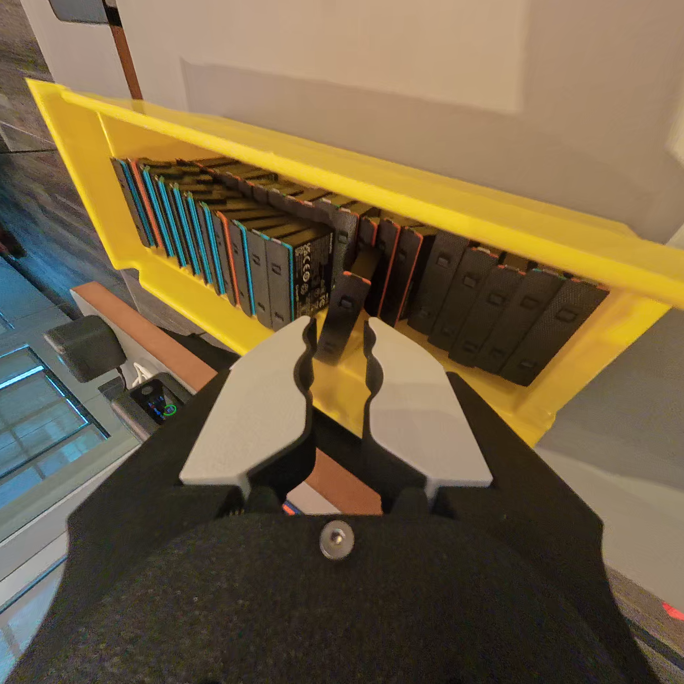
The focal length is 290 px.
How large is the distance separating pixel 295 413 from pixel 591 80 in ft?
0.53

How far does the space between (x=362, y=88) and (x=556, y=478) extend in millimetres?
193

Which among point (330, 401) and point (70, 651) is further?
point (330, 401)

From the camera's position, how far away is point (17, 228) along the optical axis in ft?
13.28

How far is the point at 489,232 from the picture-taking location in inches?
2.50

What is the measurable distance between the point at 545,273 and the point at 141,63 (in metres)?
0.34

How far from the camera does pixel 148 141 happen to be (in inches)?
7.49

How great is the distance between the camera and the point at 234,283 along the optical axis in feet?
0.57

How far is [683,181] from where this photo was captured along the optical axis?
0.356ft

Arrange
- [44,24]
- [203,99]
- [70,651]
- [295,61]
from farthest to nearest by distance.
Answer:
[44,24], [203,99], [295,61], [70,651]

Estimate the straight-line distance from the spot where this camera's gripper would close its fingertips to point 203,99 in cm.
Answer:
21.6

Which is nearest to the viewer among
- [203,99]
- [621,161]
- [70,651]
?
[70,651]

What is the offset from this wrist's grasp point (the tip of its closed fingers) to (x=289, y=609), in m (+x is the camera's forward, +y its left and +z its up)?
(-0.102, 0.007, -0.048)

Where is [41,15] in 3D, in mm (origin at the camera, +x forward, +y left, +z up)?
(276, 289, 314)

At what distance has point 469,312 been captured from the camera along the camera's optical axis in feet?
0.46

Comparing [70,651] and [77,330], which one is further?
[77,330]

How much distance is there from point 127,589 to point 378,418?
0.06m

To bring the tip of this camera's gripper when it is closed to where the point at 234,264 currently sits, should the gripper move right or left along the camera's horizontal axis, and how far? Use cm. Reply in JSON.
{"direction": "left", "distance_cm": 6.1}

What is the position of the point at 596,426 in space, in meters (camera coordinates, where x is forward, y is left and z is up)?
(0.173, -0.154, -0.051)

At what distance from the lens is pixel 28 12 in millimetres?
286

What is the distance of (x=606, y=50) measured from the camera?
0.10 m

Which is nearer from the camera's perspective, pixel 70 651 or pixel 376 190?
pixel 70 651

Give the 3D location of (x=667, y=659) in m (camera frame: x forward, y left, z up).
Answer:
(1.164, -1.321, -1.290)

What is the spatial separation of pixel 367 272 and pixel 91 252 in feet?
11.89

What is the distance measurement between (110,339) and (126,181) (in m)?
0.29

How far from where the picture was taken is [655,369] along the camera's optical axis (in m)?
0.14

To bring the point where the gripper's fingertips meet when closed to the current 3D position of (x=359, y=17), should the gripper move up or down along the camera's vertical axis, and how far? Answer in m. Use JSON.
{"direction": "up", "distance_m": 0.148}
